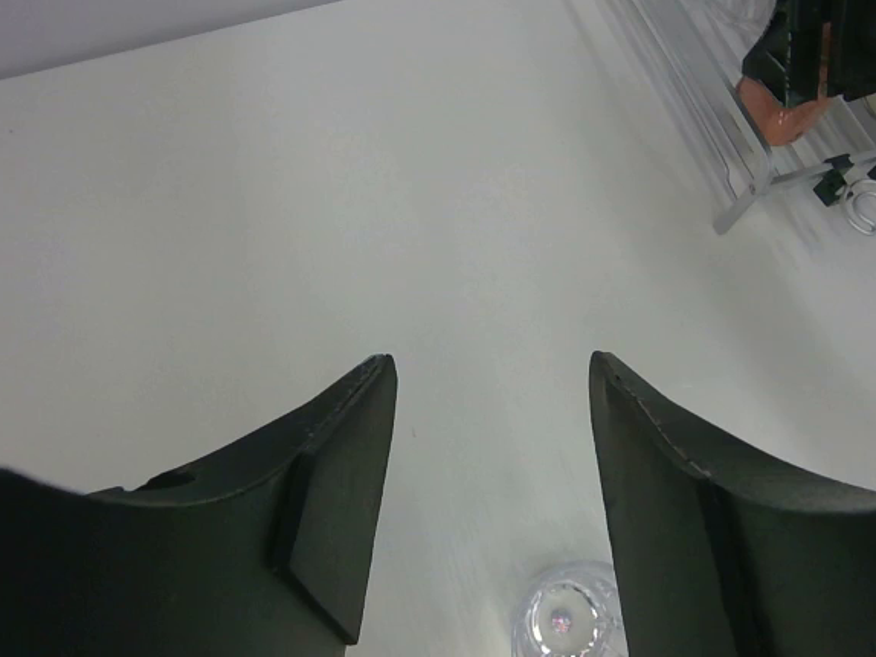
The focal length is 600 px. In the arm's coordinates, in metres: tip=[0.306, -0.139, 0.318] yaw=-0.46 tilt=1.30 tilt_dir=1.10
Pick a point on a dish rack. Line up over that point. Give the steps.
Dish rack: pixel (853, 160)
Where the gripper would land: (477, 495)
Error right in the image ~ 0.285 m
Error up in the image ~ 0.240 m
Image right, in the arm's axes = (cos(yaw), sin(yaw)) = (cos(-0.46), sin(-0.46)) = (0.896, -0.444)
Image up, in the arm's axes = (-sin(yaw), cos(yaw)) = (0.444, 0.896)
Move = error right * image right + error up * image up = 0.285 * (0.896, -0.444) + 0.240 * (0.444, 0.896) = (0.362, 0.089) m
Target = tip + move = (0.306, -0.139) + (0.362, 0.089) = (0.668, -0.050) m
Distance to move = sqrt(0.362**2 + 0.089**2) = 0.373 m
Lined up before moving (within 0.02 m)? 0.373 >= 0.02, so no
